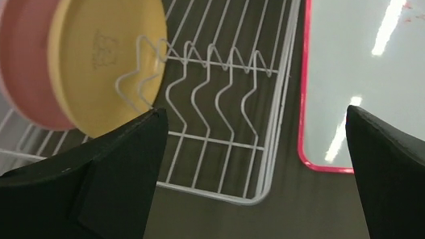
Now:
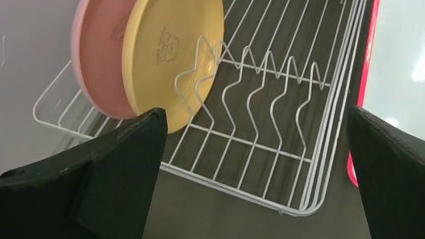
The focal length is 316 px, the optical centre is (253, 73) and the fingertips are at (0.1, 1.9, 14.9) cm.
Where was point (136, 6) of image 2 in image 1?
[57, 10]
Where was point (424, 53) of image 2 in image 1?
[359, 32]
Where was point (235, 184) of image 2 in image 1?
[190, 183]
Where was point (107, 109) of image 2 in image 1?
[44, 123]
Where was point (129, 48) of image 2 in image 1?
[54, 56]
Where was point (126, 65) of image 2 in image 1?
[53, 73]
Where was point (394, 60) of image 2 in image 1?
[332, 41]
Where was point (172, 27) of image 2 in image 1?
[106, 29]
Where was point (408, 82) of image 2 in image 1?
[347, 61]
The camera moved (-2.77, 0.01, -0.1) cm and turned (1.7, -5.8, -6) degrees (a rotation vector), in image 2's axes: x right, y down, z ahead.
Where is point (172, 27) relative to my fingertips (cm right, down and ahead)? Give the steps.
In image 1: (106, 29)
Lens distortion: small
Corrected for the turn = (106, 29) rotated by (-1.7, 5.8, 6) degrees = (148, 27)
Disparity in x = 148 - 172 = -24 px
Pixels from centre = 148 - 253 = -105 px
Depth = (focal length · move right - pixels from centre · move ahead) / disparity = (316 · (-2.77) - (-105) · (-0.1)) / (-24) = (-875.32 - 10.5) / (-24) = -885.82 / (-24) = 36.9 cm
Right of the camera = (x - centre x) · depth / focal length = (172 - 253) · 36.9 / 316 = -9.5 cm
Down from the camera = (y - centre y) · depth / focal length = (27 - 73) · 36.9 / 316 = -5.4 cm
Offset = (right, down, depth) - fingertips = (-9.5, -5.4, 36.9) - (0.1, 1.9, 14.9) = (-9.6, -7.3, 22.0) cm
Would closing now pinch that exact spot? no
